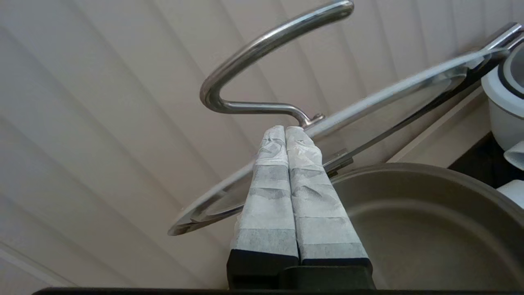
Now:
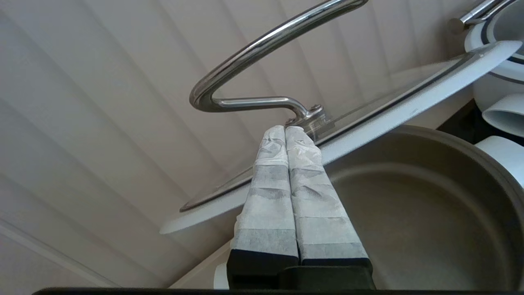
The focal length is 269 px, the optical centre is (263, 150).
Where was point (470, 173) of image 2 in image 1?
[500, 222]
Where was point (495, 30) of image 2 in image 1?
[512, 68]
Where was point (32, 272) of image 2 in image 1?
out of view
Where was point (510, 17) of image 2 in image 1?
out of view
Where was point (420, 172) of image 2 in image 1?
[444, 213]
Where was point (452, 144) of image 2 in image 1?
[479, 191]
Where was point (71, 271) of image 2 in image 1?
out of view
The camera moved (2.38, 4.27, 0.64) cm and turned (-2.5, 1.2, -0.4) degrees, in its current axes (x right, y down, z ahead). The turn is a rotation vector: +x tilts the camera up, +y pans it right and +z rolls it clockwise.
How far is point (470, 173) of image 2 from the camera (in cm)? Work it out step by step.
Match in image 1: (500, 222)
Lens distortion: small
Corrected for the turn = (500, 222) rotated by (2.5, -1.2, 0.4) degrees = (487, 210)
Disparity in y = 210 − 173 = 37 px
Pixels from centre = 210 − 150 = 60 px
Depth = (focal length × move down − pixels from centre × move ahead) ÷ disparity = (269 × 4.27 − 60 × 0.64) ÷ 37 = (1148.63 − 38.4) ÷ 37 = 1110.23 ÷ 37 = 30.0 cm
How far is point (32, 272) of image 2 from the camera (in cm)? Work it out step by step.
Match in image 1: out of view, so can't triangulate
Depth ≈ 41.9 cm
